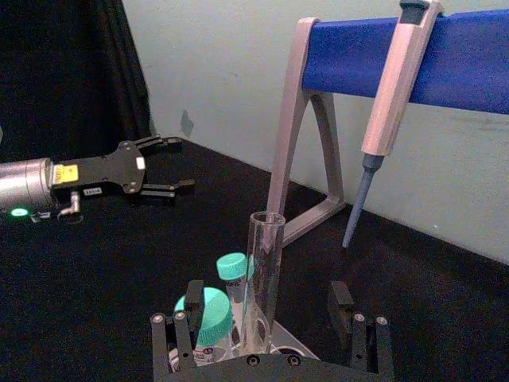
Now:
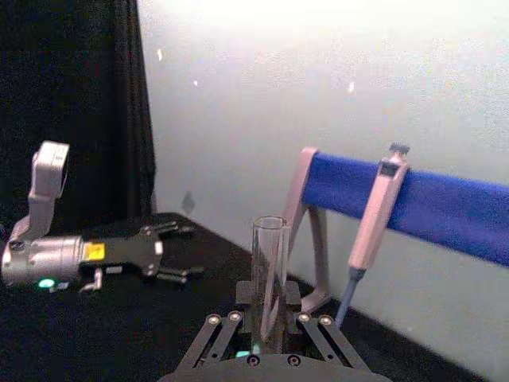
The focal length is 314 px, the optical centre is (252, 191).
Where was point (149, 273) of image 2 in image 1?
[132, 190]
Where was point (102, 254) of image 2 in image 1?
[76, 175]
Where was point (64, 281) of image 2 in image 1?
[40, 209]
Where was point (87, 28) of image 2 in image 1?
out of view
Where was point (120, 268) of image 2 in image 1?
[99, 189]
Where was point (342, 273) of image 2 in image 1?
[357, 174]
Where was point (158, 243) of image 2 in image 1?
[140, 159]
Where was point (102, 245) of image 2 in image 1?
[75, 166]
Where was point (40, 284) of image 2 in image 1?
[13, 213]
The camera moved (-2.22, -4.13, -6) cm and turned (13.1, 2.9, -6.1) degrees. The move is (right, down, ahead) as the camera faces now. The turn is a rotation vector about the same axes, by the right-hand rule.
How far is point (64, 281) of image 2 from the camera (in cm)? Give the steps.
Match in image 1: (40, 209)
Lens distortion: small
Without the rotation = (40, 209) rotated by (-13.1, -2.9, 6.1) degrees = (4, 260)
Parallax in x = 4 - 64 = -60 px
Pixels from centre = 4 - 252 = -248 px
Depth = (focal length * move right - pixels from centre * move ahead) / parallax = (314 * (-2.22) - (-248) * (-6)) / (-60) = (-697.08 - 1488) / (-60) = -2185.08 / (-60) = 36.4 cm
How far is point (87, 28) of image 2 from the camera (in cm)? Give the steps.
Match in image 1: out of view, so can't triangulate
Estimated depth: about 86.0 cm
